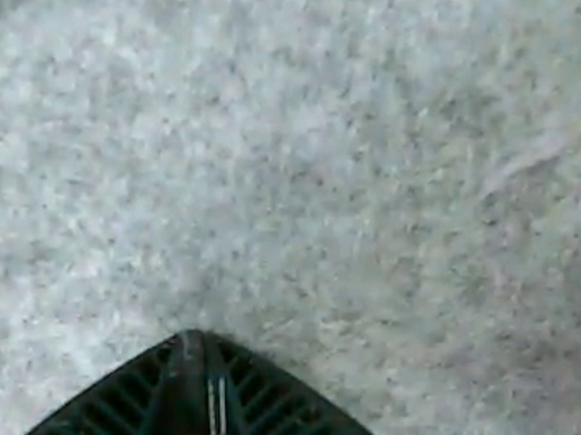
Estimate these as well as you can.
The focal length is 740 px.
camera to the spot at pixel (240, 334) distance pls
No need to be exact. 12 centimeters
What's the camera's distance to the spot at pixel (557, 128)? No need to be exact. 12 centimeters
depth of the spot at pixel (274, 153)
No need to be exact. 12 centimeters
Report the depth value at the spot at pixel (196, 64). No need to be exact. 11 centimeters
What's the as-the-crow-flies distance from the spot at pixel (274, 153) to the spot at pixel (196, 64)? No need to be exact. 2 centimeters
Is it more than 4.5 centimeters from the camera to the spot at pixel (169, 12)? yes
